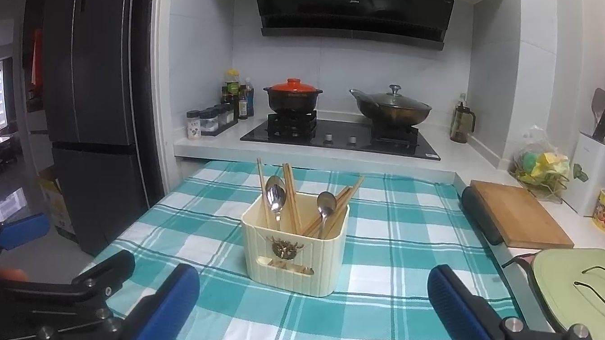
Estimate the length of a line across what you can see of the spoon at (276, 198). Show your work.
Actual span ≈ 8.1 cm
Edges: (273, 175), (280, 219)
Span in the image = sqrt((280 - 273)^2 + (219 - 175)^2) = 45 px
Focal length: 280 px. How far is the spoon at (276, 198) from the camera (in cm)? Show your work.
Distance = focal length * actual span / span in the image = 280 * 8.1 / 45 = 50.4 cm
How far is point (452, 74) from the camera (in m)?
1.190
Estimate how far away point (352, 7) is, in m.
1.014
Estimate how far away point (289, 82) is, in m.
1.093
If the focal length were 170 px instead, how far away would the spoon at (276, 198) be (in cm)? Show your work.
Distance = focal length * actual span / span in the image = 170 * 8.1 / 45 = 30.6 cm
